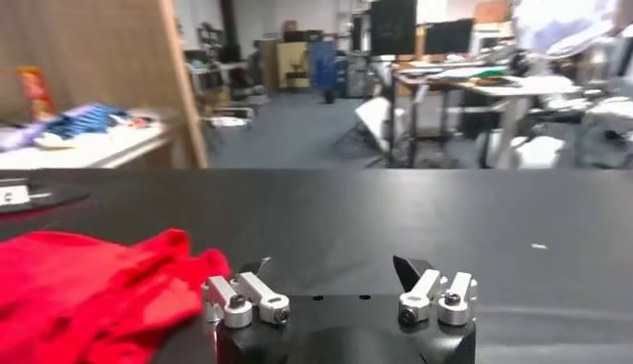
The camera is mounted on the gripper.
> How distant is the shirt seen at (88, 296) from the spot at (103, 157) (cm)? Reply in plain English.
From the spot at (103, 157) to the shirt seen at (88, 296) it is 72.2cm.
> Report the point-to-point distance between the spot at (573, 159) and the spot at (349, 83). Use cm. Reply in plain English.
As the crow flies, the spot at (573, 159) to the spot at (349, 83) is 408.8cm.
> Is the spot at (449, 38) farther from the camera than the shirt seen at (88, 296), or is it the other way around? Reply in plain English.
Given the spot at (449, 38) and the shirt seen at (88, 296), the farther one from the lens is the spot at (449, 38).
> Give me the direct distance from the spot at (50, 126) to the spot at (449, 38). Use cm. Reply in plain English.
Measured point to point, the spot at (50, 126) and the spot at (449, 38) are 359.4cm apart.
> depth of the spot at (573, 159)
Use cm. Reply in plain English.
Seen from the camera, the spot at (573, 159) lies at a depth of 257.6cm.
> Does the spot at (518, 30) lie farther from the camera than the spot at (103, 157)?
yep
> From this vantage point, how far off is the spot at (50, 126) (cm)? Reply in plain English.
The estimated depth of the spot at (50, 126) from the camera is 93.6cm.
